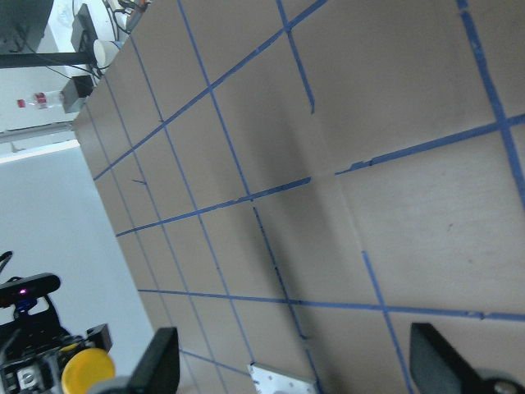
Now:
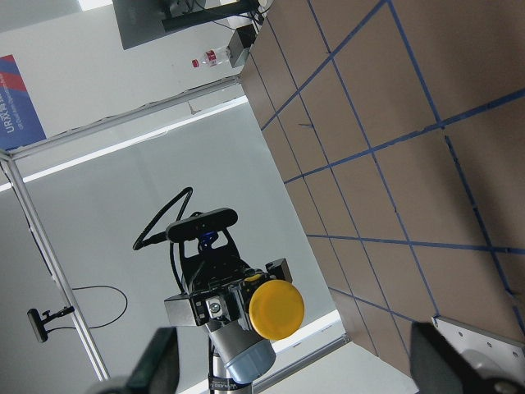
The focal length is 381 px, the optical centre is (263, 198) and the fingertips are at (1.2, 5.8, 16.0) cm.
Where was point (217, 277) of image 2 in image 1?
[33, 346]
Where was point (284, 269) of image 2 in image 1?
[104, 335]
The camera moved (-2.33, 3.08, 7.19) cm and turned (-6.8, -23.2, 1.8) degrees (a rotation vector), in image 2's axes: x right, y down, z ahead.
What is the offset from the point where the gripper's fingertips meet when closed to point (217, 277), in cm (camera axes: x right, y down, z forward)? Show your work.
Same point in image 1: (33, 346)
Lens distortion: small
Corrected for the turn = (33, 346) rotated by (6.8, 23.2, -1.8) degrees = (217, 284)
Disparity in y = 284 - 277 = 7 px, too small to triangulate
Depth ≈ 41.0 cm
Right of the camera = (x - centre x) × depth / focal length = (217 - 263) × 41.0 / 381 = -5.0 cm
Down from the camera = (y - centre y) × depth / focal length = (277 - 198) × 41.0 / 381 = 8.5 cm
Offset = (right, down, depth) - fingertips = (-5.0, 8.5, 41.0) - (1.2, 5.8, 16.0) = (-6.2, 2.7, 25.0) cm
Between the fingers? no
